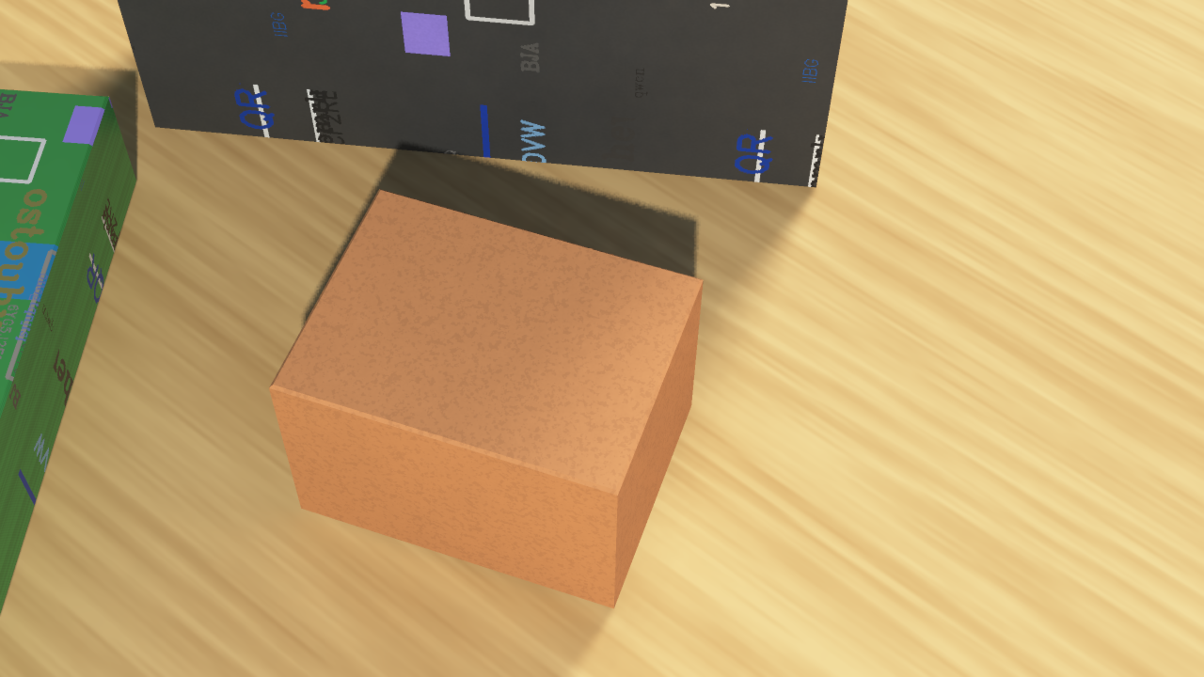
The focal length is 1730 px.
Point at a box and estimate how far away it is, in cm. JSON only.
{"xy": [491, 394], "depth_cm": 40.6}
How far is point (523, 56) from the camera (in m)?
0.487
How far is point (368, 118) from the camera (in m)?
0.516
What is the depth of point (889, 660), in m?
0.431
